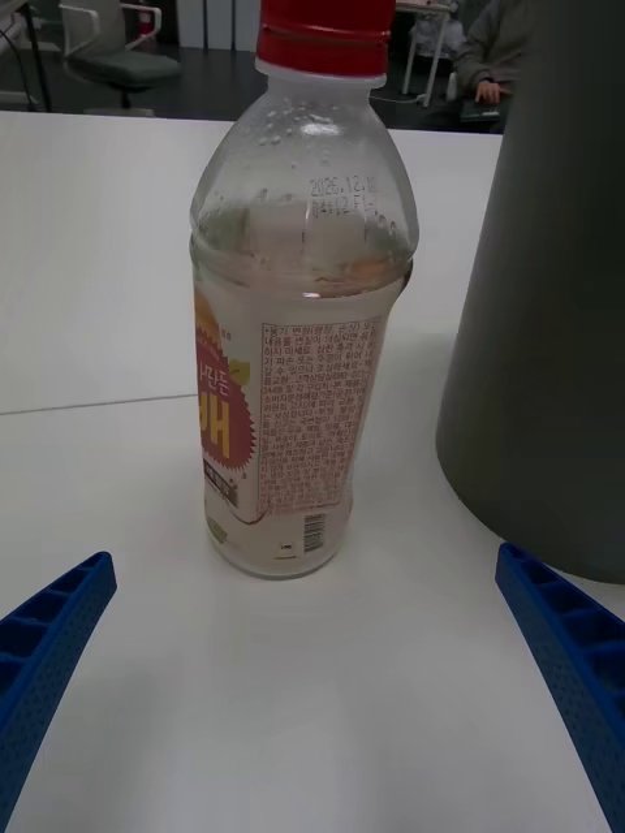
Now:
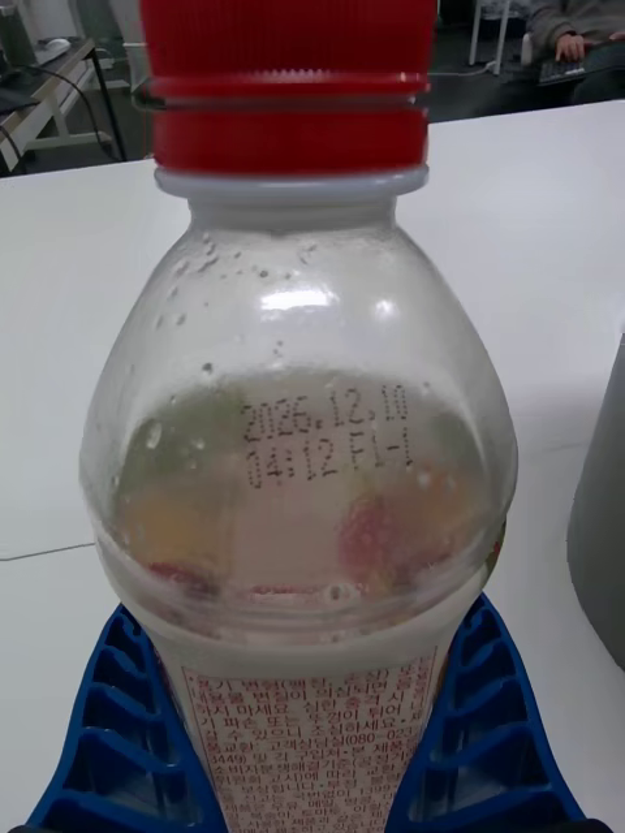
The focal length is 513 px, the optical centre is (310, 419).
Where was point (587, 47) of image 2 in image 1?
[502, 94]
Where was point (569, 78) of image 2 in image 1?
[485, 119]
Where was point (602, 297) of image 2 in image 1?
hidden
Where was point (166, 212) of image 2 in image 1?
[113, 163]
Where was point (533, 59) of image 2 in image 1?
[456, 96]
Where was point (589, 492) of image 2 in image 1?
[449, 372]
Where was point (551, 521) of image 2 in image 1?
[425, 414]
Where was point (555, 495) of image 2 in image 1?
[430, 398]
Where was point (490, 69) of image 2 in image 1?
[420, 101]
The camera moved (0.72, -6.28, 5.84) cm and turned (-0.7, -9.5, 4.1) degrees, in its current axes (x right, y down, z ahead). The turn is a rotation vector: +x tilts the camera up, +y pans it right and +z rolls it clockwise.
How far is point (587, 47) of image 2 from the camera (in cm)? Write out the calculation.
Match in image 1: (502, 94)
Lens distortion: small
Corrected for the turn = (502, 94) rotated by (0.7, 9.5, -4.1) degrees = (581, 42)
Parallax in x = 581 − 587 = -6 px, too small to triangulate
Depth ≈ 174.9 cm
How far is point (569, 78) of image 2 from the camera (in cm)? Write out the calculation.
Match in image 1: (485, 119)
Lens distortion: small
Corrected for the turn = (485, 119) rotated by (0.7, 9.5, -4.1) degrees = (564, 73)
Parallax in x = 564 − 569 = -5 px, too small to triangulate
Depth ≈ 179.7 cm
